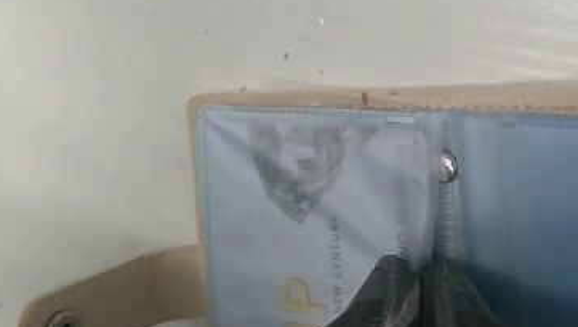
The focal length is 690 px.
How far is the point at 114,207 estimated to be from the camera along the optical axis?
0.23 m

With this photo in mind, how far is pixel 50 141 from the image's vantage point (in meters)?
0.25

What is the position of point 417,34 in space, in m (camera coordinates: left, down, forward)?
(-0.028, -0.028, 0.148)

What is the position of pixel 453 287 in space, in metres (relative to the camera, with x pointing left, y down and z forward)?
(-0.029, 0.022, 0.117)

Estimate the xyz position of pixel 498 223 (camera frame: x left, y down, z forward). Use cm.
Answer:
(-4.2, 1.2, 13.4)

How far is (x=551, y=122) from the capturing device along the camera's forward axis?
0.409 feet

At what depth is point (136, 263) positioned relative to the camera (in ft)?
0.62

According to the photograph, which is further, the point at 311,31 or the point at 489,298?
the point at 311,31

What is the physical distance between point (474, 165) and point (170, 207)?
106mm

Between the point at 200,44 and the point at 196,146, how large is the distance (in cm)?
2.8

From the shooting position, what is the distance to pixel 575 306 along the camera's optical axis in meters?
0.12

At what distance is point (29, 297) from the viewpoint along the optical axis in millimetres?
277

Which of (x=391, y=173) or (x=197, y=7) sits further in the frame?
(x=197, y=7)

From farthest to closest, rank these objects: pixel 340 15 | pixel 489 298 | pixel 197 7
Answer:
pixel 197 7, pixel 340 15, pixel 489 298

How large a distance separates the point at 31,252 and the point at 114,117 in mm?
77

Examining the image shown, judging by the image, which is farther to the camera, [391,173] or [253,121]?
[253,121]

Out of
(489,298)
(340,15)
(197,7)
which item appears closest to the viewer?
(489,298)

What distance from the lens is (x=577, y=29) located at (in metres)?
0.12

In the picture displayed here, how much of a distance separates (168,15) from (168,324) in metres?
0.09

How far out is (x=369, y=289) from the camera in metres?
0.12

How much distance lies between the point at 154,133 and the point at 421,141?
9.7 cm

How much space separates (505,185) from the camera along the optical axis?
132mm
